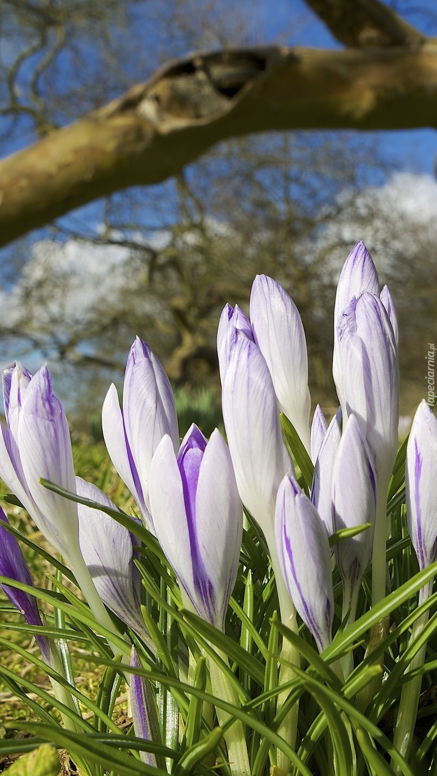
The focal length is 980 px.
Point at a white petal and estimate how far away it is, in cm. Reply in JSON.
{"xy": [222, 521], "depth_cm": 20.9}
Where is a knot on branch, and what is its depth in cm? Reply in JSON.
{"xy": [200, 86], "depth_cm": 122.2}
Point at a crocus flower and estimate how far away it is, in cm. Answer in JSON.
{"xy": [198, 519], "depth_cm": 21.0}
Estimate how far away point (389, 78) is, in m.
1.26
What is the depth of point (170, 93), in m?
1.23
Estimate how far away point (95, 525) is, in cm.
23.9
